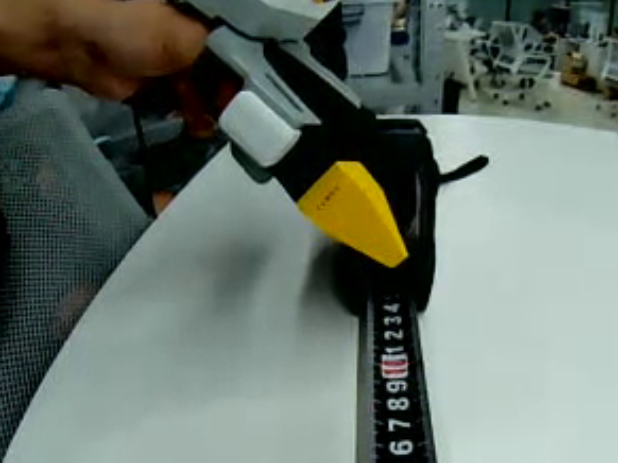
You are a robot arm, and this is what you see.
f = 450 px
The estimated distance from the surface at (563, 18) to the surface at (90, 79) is 5.641 m.
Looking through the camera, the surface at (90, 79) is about 0.201 m away.
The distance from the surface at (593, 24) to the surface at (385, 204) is 5.639 m.
